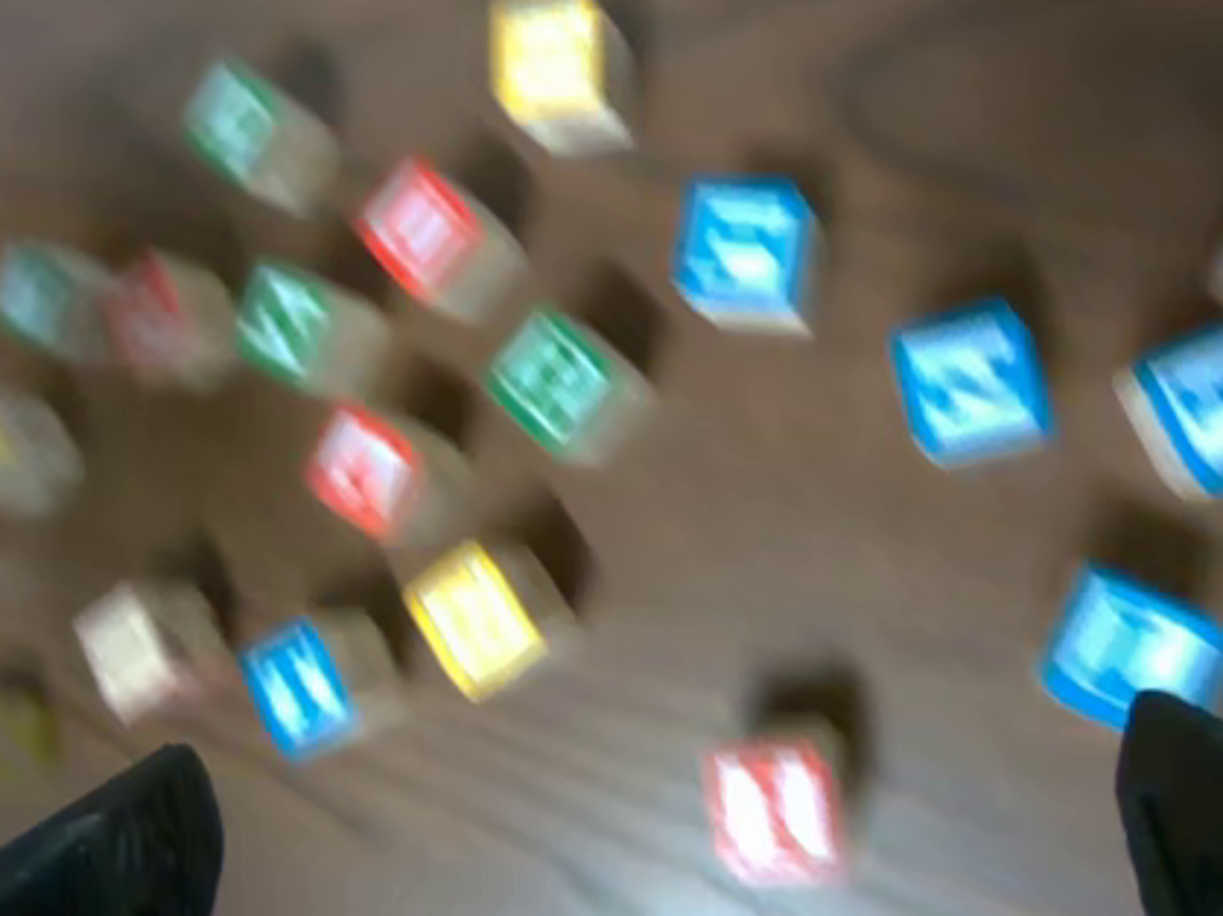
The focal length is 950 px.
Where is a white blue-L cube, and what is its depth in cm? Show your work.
Position in the image: (973, 389)
Edges: (902, 401), (1038, 367)
Size in the image = √((1038 - 902)² + (401 - 367)²) = 140 px
True size ≈ 3.2 cm
Depth = focal length · true size / size in the image = 950 · 3.2 / 140 = 21.7 cm
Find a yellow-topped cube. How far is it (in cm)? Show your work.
Position in the image: (558, 51)
Edges: (491, 70), (629, 70)
Size in the image = 629 - 491 = 138 px
True size ≈ 4.0 cm
Depth = focal length · true size / size in the image = 950 · 4.0 / 138 = 27.5 cm
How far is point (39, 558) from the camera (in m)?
0.364
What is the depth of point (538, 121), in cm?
27.8
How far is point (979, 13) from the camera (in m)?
0.259
